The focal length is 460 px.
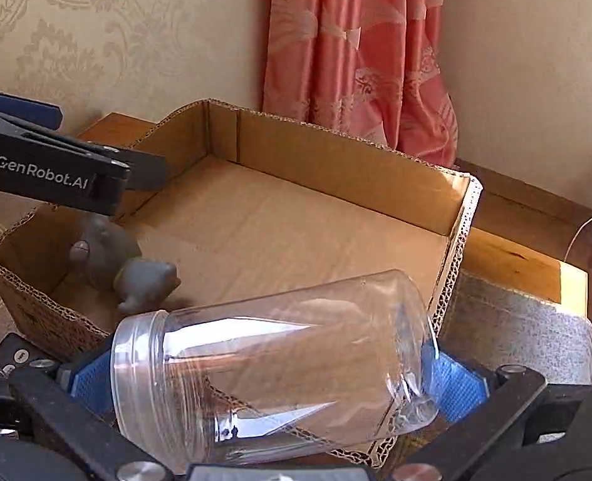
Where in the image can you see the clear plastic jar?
(274, 366)

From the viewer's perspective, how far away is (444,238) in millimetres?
383

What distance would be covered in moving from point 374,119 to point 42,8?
798 mm

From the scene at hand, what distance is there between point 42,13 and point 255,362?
464 mm

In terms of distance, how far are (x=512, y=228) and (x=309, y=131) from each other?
43.99 inches

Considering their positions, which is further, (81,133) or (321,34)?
(321,34)

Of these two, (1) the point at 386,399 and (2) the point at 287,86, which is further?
(2) the point at 287,86

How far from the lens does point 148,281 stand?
28.5 cm

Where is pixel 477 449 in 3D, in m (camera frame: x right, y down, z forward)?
(0.028, 0.032, 0.062)

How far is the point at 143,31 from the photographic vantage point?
0.56m

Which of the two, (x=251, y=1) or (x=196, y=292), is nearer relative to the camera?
(x=196, y=292)

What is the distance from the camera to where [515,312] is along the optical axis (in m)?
0.34

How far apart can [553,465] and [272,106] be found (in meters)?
0.93

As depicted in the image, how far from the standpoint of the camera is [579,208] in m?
1.30

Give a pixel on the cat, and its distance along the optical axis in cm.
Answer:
(121,262), 29.7 cm

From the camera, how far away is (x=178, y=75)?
26.34 inches

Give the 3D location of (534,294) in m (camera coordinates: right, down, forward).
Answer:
(0.201, 0.046, 0.357)

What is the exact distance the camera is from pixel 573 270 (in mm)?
381

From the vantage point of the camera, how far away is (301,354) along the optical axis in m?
0.13
